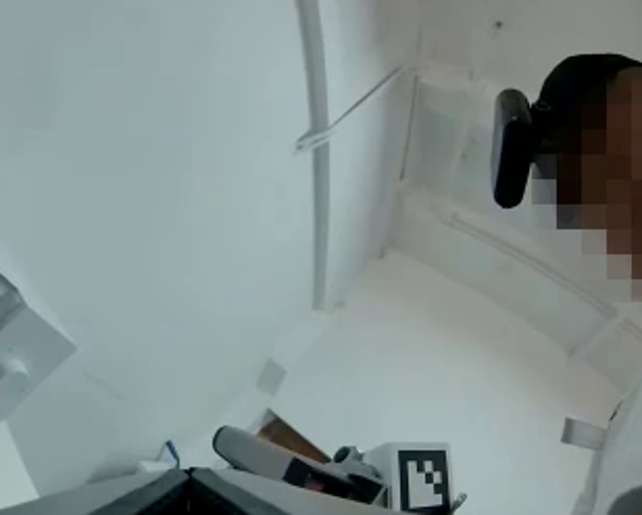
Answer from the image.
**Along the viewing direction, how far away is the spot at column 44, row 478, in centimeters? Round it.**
66 cm

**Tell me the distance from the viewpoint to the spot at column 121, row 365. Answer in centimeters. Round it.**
86 cm

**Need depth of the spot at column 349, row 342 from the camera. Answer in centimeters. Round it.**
231 cm

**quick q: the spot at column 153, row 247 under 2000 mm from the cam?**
yes

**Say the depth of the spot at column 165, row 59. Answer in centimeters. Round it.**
65 cm

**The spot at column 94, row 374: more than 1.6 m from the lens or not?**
no

